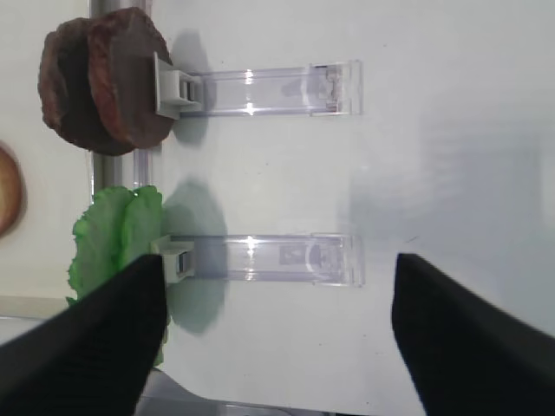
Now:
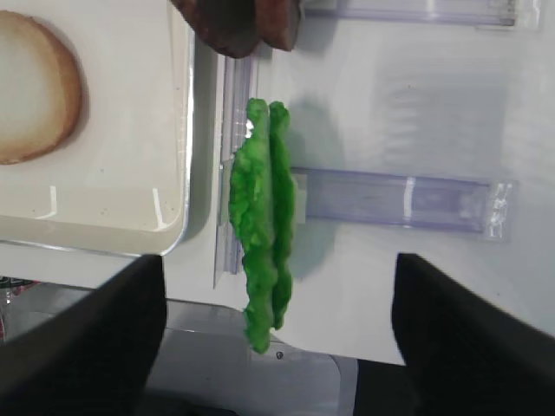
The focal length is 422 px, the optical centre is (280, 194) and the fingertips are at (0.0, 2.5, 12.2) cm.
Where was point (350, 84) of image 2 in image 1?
[223, 165]
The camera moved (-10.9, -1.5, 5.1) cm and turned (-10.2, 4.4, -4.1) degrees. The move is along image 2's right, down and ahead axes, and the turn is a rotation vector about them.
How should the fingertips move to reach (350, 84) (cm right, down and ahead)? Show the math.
In image 1: (223, 165)
Lens distortion: small
Corrected for the turn = (223, 165) rotated by (10.2, -4.4, 4.1) degrees = (192, 81)
Parallax in x = 192 - 350 = -158 px
Pixels from centre = 192 - 280 = -88 px
Depth = (focal length * move right - pixels from centre * move ahead) / parallax = (422 * (-10.9) - (-88) * 5.1) / (-158) = (-4599.8 - (-448.8)) / (-158) = -4151 / (-158) = 26.3 cm
Right of the camera = (x - centre x) * depth / focal length = (350 - 280) * 26.3 / 422 = 4.4 cm
Down from the camera = (y - centre y) * depth / focal length = (84 - 194) * 26.3 / 422 = -6.9 cm
Offset = (right, down, depth) - fingertips = (4.4, -6.9, 26.3) - (0.0, 2.5, 12.2) = (4.4, -9.4, 14.1) cm
Between the fingers? no
